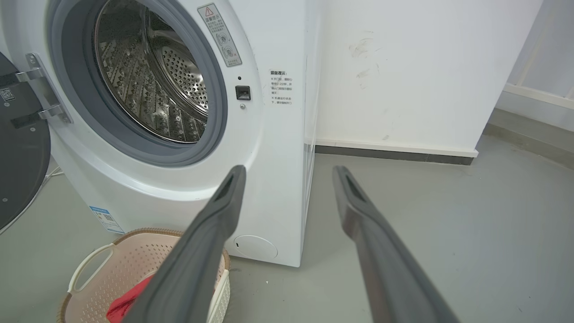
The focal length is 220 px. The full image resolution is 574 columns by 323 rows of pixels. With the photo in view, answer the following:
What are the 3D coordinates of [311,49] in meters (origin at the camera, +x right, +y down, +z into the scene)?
(0.038, -0.161, 0.325)

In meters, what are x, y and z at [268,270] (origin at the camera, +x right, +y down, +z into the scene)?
(-0.047, 0.308, 0.607)

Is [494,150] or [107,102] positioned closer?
[107,102]

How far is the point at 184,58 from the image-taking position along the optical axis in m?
0.749

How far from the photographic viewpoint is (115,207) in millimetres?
586

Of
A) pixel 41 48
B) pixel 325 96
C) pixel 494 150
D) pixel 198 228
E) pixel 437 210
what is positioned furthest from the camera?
pixel 494 150

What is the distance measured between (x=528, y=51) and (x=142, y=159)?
173.3 centimetres

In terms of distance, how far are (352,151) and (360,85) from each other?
1.023 feet

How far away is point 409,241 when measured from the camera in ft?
2.177

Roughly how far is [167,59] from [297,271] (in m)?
0.811

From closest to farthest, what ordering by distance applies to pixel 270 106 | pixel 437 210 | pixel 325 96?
pixel 270 106 → pixel 437 210 → pixel 325 96

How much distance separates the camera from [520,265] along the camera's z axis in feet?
1.913

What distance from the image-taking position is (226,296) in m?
0.467

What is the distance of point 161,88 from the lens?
2.575 ft

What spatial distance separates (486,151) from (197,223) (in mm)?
1404

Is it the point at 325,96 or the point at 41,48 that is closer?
the point at 41,48

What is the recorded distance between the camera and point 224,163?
1.458 ft

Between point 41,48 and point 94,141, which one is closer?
point 41,48

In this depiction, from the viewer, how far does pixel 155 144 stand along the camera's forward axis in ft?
1.702

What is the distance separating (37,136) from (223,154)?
0.375 meters

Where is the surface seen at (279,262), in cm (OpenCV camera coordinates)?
(-1.7, 27.7, 58.9)

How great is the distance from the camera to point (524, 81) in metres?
1.118

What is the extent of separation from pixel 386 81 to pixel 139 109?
87.1 centimetres
